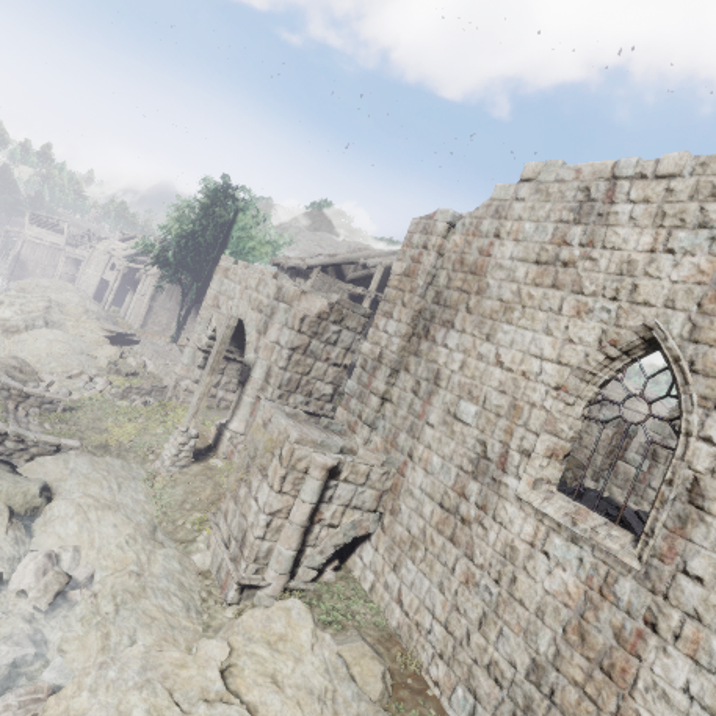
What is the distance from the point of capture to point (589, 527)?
7.85 meters

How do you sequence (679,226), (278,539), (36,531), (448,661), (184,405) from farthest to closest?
(184,405) > (36,531) > (278,539) > (448,661) > (679,226)

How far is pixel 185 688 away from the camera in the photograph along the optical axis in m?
6.21

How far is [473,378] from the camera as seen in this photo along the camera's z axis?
10212 millimetres

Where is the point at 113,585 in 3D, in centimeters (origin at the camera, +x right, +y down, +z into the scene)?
(-466, 430, 930)

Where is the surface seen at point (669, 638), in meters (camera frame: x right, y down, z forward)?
(3.81, 3.46, 6.73)

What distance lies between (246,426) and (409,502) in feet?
22.9

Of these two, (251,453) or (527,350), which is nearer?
(527,350)

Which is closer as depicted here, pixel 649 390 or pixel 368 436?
pixel 368 436

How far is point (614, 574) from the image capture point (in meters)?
7.40

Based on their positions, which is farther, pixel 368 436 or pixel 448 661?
pixel 368 436

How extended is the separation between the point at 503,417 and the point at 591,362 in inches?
70.7

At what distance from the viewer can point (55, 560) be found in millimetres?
9801

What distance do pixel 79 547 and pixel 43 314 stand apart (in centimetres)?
2256

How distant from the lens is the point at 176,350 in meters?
30.4

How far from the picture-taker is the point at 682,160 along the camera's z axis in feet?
26.7

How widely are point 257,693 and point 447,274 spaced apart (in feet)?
28.3

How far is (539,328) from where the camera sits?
9.38m

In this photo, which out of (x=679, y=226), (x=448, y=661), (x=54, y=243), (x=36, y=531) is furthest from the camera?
(x=54, y=243)

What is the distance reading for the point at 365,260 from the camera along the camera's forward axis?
1142 inches

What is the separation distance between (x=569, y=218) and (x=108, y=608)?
10.9m

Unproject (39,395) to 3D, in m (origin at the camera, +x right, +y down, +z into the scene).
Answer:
(-10.80, 1.27, 16.13)

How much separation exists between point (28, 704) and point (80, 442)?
947cm
